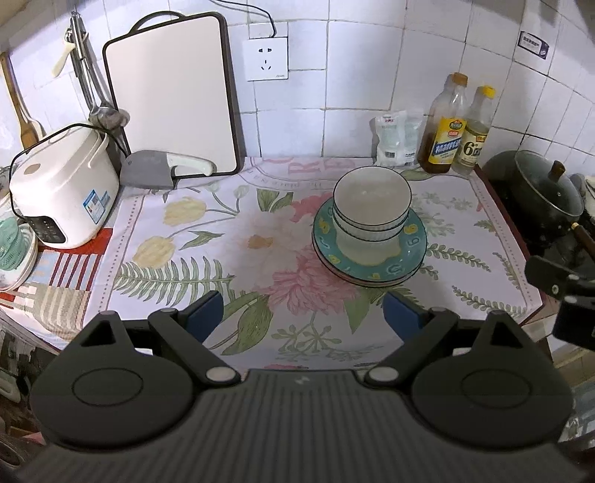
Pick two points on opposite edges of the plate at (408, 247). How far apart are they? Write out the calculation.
Physical size ≈ 19.6 cm
Opposite edges: (312, 237), (425, 252)
Size in the image = √((425 - 312)² + (252 - 237)²) = 114 px
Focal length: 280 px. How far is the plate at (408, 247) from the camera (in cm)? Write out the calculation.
Depth = focal length · physical size / size in the image = 280 · 19.6 / 114 = 48.1 cm
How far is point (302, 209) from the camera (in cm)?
56.7
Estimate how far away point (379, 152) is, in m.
0.629
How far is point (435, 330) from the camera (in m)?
0.079
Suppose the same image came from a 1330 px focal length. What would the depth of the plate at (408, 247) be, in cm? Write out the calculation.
Depth = focal length · physical size / size in the image = 1330 · 19.6 / 114 = 228.7 cm
